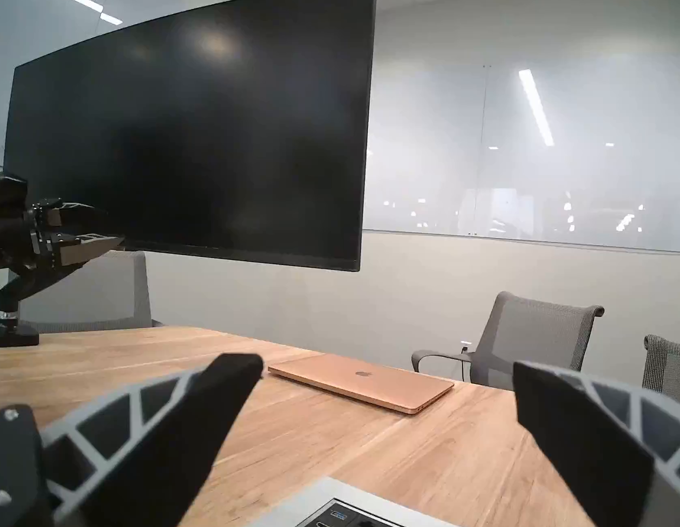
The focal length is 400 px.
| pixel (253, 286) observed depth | 134.5 in |
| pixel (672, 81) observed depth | 75.4 in |
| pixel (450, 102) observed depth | 108.2 in |
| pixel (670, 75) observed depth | 75.6 in |
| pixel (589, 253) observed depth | 85.9 in |
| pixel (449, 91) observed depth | 108.7 in |
